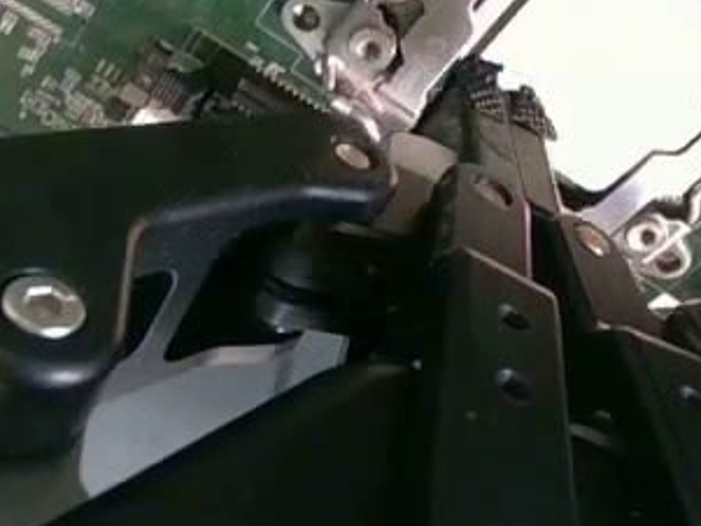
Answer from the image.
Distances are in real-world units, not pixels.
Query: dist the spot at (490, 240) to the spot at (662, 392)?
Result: 0.029m
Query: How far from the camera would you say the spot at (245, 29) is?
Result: The depth is 0.176m.
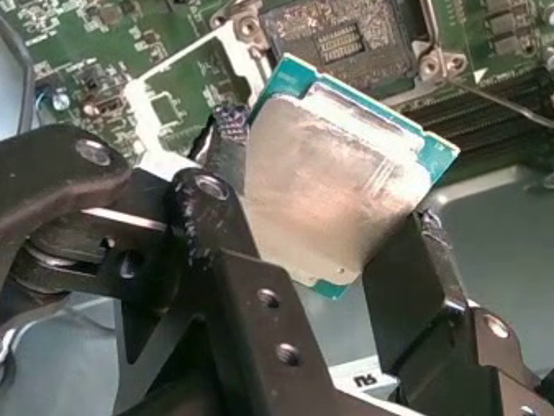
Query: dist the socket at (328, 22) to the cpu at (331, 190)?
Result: 0.162m
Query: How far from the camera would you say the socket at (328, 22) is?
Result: The depth is 0.288m.
